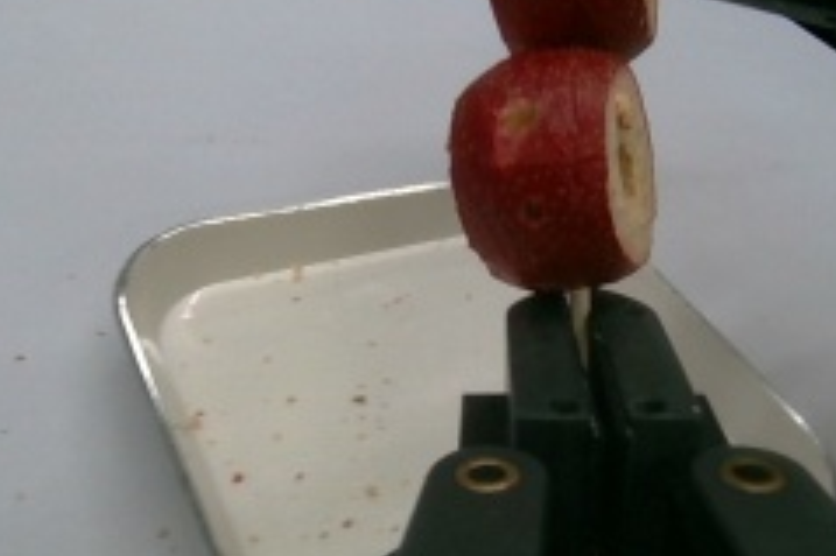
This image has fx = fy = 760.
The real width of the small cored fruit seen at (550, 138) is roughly 0.025 m.
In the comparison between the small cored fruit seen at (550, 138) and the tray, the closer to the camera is the small cored fruit.
